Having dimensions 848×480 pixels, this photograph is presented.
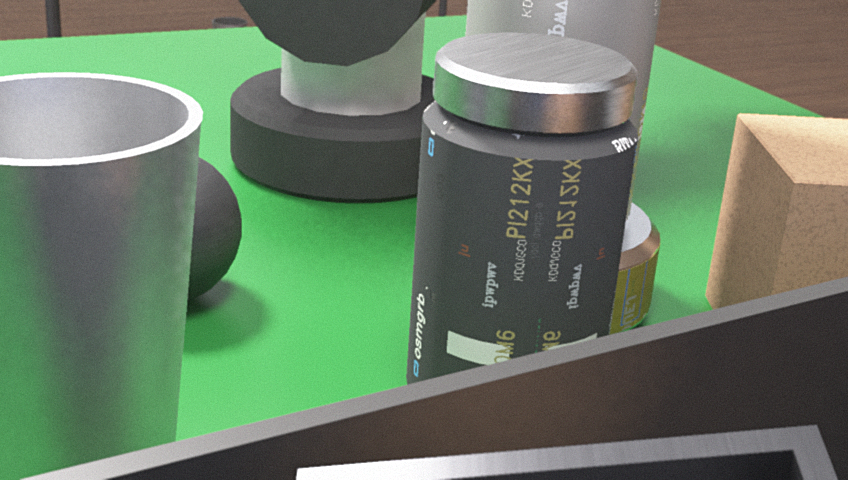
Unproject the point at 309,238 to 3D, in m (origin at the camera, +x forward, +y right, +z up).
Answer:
(0.488, -0.048, 0.001)

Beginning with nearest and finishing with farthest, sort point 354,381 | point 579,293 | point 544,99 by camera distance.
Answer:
point 544,99
point 579,293
point 354,381

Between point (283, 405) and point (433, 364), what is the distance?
52 millimetres

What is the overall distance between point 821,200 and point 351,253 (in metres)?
0.190

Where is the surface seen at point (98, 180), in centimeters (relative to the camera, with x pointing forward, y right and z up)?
(25.0, -7.0, 1.3)

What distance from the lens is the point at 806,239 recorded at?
0.375 metres

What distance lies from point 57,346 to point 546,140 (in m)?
0.137

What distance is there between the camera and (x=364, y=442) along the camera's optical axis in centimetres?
23.4

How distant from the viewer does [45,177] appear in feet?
0.806

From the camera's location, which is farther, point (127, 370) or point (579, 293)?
point (579, 293)

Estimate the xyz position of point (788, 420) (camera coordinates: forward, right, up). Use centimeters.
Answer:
(30.6, 9.5, -4.7)

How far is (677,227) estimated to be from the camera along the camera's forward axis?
1.718 feet

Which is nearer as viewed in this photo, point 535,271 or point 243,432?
point 243,432

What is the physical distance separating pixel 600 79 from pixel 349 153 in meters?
0.210

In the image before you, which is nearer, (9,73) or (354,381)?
(354,381)

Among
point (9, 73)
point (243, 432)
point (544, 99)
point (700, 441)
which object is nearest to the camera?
point (700, 441)

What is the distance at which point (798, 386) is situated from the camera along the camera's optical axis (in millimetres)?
303

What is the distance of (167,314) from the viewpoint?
0.928 feet

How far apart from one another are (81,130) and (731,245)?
0.239 metres

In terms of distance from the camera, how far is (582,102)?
31.3 cm

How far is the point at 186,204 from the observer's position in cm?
27.7

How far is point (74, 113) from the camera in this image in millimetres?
305

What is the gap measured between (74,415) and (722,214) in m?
0.261
